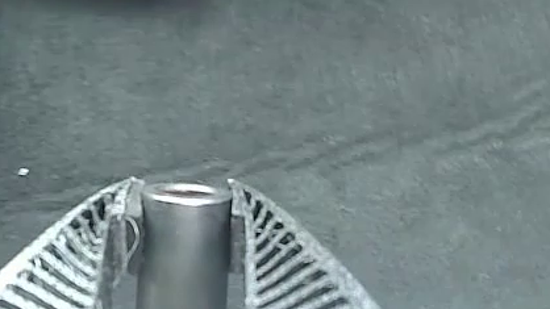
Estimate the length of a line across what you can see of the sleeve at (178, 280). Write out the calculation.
Real size ≈ 1.8 cm
Edge pixels: (138, 277), (226, 284)
Size in pixels = √((226 − 138)² + (284 − 277)²) = 88 px
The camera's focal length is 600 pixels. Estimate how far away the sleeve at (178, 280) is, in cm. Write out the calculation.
Depth = focal length × real size / size in pixels = 600 × 1.8 / 88 = 12.3 cm
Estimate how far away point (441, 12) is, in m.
0.251
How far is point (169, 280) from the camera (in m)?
0.122
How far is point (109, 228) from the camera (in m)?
0.117
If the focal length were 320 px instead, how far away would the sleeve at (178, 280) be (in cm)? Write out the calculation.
Depth = focal length × real size / size in pixels = 320 × 1.8 / 88 = 6.5 cm
